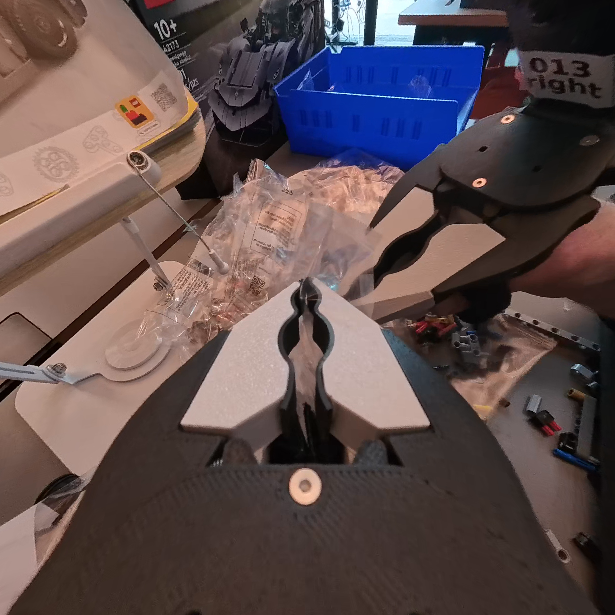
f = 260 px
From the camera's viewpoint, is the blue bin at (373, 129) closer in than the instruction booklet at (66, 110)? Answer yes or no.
No.

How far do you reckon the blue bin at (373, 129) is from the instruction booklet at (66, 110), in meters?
Around 0.380 meters.

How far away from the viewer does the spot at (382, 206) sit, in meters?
Around 0.163 meters.

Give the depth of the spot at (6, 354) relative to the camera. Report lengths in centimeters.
Around 31.0 centimeters.

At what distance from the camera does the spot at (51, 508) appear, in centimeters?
Around 18.3 centimeters.

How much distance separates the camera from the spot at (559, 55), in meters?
Around 0.101 meters.

